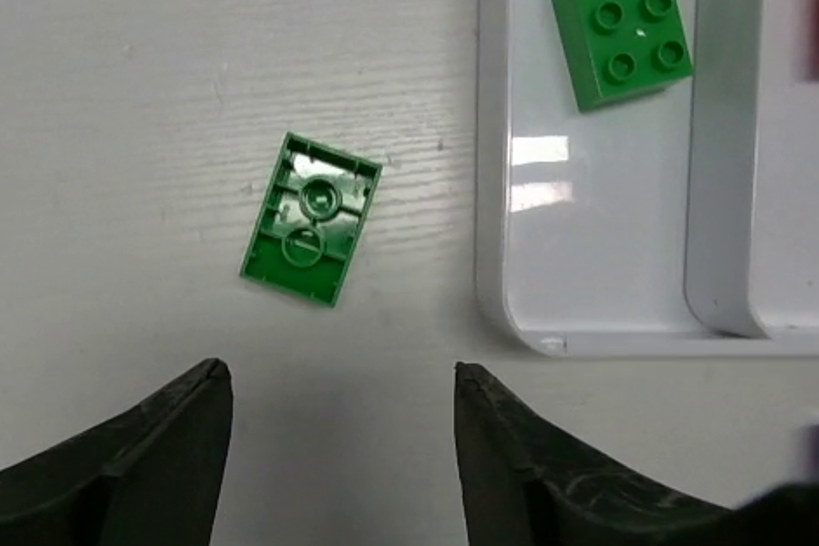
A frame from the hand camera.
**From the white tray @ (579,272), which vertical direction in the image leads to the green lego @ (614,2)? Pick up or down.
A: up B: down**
A: up

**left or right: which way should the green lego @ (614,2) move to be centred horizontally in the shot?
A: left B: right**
A: left

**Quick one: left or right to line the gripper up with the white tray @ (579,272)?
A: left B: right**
B: right

